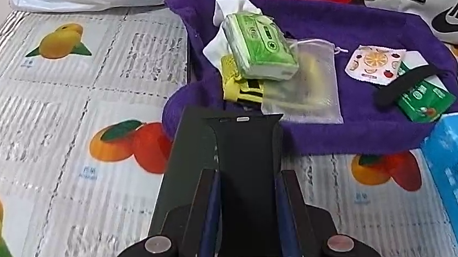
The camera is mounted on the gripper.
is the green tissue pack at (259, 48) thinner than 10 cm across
yep
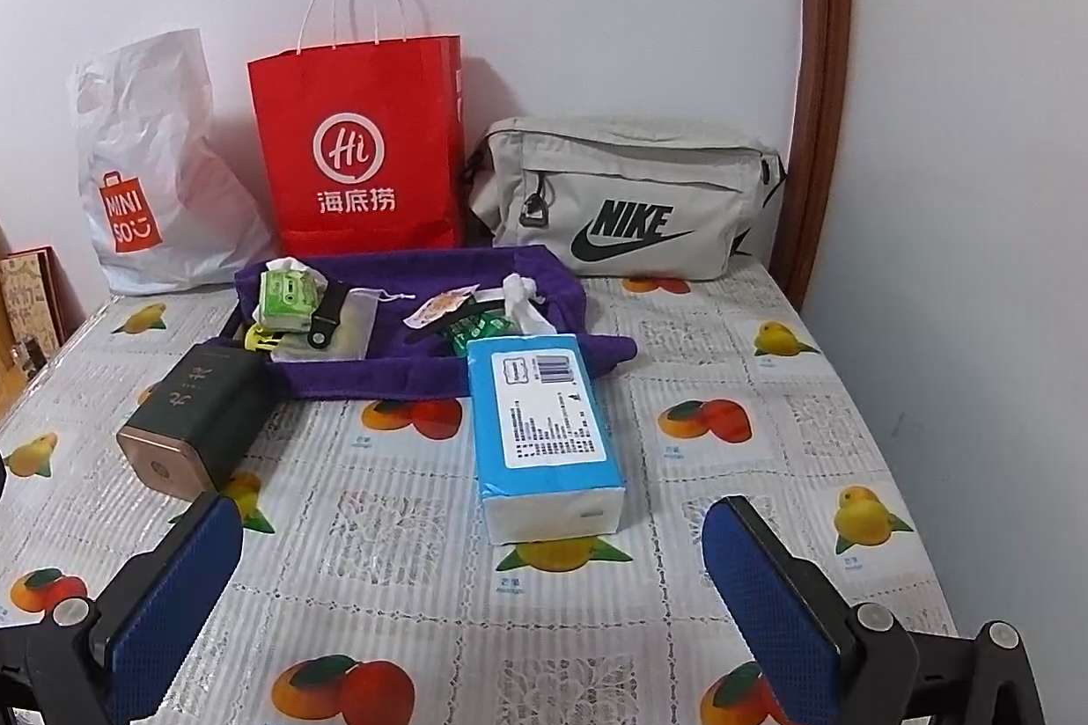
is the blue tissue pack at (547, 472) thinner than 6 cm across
nope
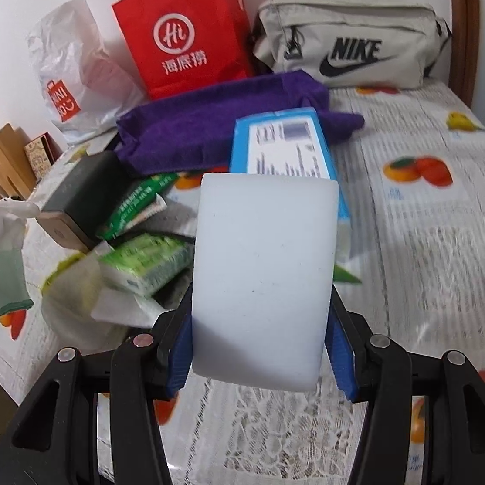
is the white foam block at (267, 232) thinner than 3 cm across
nope
